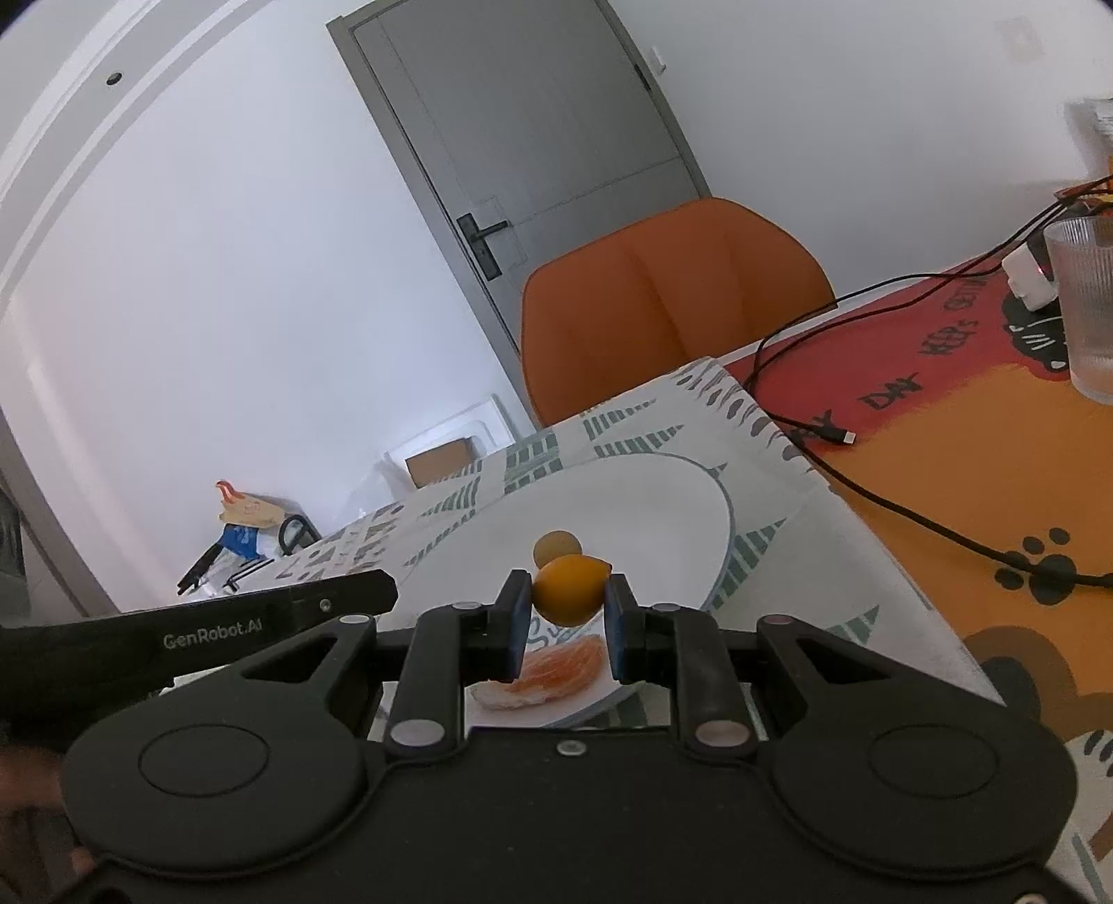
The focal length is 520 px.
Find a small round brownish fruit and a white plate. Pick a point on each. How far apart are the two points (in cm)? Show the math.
Small round brownish fruit: at (554, 538), depth ≈ 29.7 cm
White plate: at (654, 516), depth ≈ 28.0 cm
Gap across the image ≈ 5.7 cm
Depth gap = 29.7 - 28.0 = 1.7 cm
Straight-line distance = √(gap across the image² + depth gap²) = √(5.7² + 1.7²) = 5.9 cm
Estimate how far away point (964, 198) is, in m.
0.522
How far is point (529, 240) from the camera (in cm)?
156.7
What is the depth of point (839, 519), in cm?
21.6
